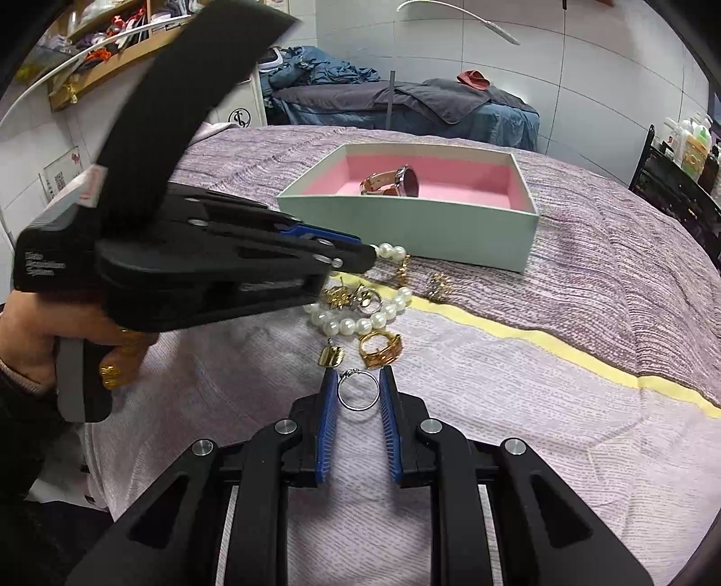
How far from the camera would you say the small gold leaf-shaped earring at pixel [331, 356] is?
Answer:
Close to 15.1cm.
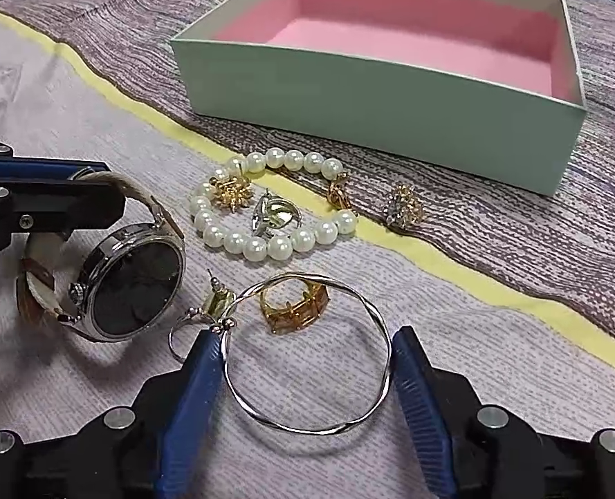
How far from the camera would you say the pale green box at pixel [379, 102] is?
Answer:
Close to 17.2cm.
